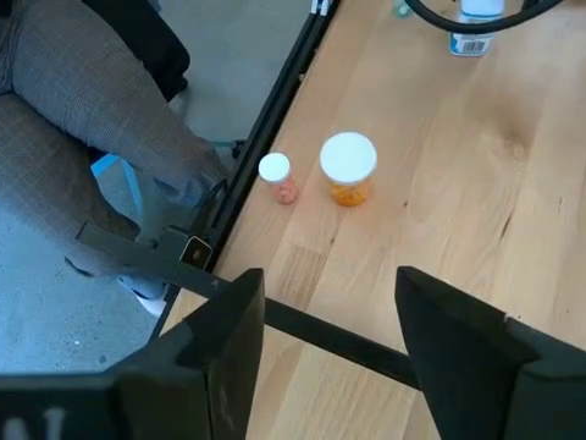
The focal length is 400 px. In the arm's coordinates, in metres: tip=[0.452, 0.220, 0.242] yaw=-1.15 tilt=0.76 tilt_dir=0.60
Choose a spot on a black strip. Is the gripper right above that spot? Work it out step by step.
Black strip: pixel (311, 330)
Where the gripper would land: (360, 349)
Offset right in the picture: about -0.016 m
Offset up in the picture: about -0.004 m
Picture right, in the arm's axes = (cos(yaw), sin(yaw)) = (cos(-1.15), sin(-1.15)) = (0.408, -0.913)
Picture up, in the arm's axes = (-sin(yaw), cos(yaw)) = (0.913, 0.408)
Move = offset right * picture right + offset up * picture up = -0.016 * (0.408, -0.913) + (-0.004) * (0.913, 0.408) = (-0.010, 0.013) m
New position = tip + move = (0.452, 0.220) + (-0.010, 0.013) = (0.442, 0.233) m
Length of the move = sqrt((-0.010)^2 + 0.013^2) = 0.016 m
Lined up (within 0.02 m)? 0.016 < 0.02, so yes
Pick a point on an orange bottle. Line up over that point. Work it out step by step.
Orange bottle: pixel (348, 165)
Where the gripper would land: (360, 349)
Offset right in the picture: about -0.001 m
Offset up in the picture: about 0.134 m
Picture right, in the arm's axes = (cos(yaw), sin(yaw)) = (cos(-1.15), sin(-1.15)) = (0.408, -0.913)
Picture up, in the arm's axes = (-sin(yaw), cos(yaw)) = (0.913, 0.408)
Move = offset right * picture right + offset up * picture up = -0.001 * (0.408, -0.913) + 0.134 * (0.913, 0.408) = (0.122, 0.056) m
New position = tip + move = (0.452, 0.220) + (0.122, 0.056) = (0.574, 0.276) m
Length of the move = sqrt(0.122^2 + 0.056^2) = 0.134 m
Lined up before moving (within 0.02 m)? 0.134 >= 0.02, so no
